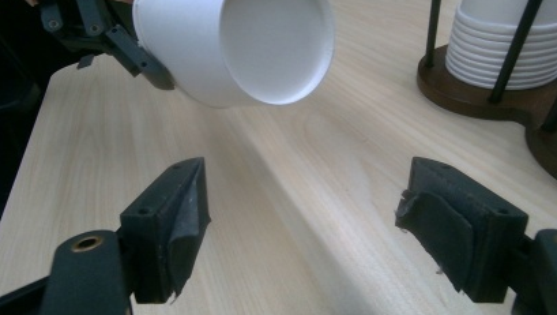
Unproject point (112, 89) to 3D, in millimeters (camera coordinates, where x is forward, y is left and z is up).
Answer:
(361, 203, 83)

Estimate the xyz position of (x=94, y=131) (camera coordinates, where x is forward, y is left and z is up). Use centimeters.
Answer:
(29.8, 18.5, 2.6)

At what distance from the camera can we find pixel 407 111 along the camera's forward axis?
0.231 metres

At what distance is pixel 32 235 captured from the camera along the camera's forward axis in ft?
0.694

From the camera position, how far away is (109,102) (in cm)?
33.5

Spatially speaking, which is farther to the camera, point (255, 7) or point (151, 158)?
point (151, 158)

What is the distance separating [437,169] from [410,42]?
275 millimetres

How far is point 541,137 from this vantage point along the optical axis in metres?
0.174

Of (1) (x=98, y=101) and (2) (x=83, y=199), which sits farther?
(1) (x=98, y=101)

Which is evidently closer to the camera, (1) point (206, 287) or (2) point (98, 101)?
(1) point (206, 287)

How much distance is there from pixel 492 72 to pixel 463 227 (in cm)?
18.5

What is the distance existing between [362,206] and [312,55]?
9.7 centimetres

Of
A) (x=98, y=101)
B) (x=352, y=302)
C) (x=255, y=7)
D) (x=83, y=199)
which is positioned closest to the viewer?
(x=255, y=7)

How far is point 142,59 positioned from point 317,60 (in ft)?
0.322

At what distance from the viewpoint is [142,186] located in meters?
0.227

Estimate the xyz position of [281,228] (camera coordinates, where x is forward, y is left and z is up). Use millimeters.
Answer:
(177, -2, -42)

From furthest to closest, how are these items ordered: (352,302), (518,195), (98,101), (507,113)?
1. (98,101)
2. (507,113)
3. (518,195)
4. (352,302)

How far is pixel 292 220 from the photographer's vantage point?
17.9 cm

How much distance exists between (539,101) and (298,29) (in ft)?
0.599

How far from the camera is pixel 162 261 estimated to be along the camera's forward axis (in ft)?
0.217

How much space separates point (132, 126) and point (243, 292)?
0.697 ft

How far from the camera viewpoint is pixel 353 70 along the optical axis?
0.955ft

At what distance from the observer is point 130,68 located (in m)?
0.166
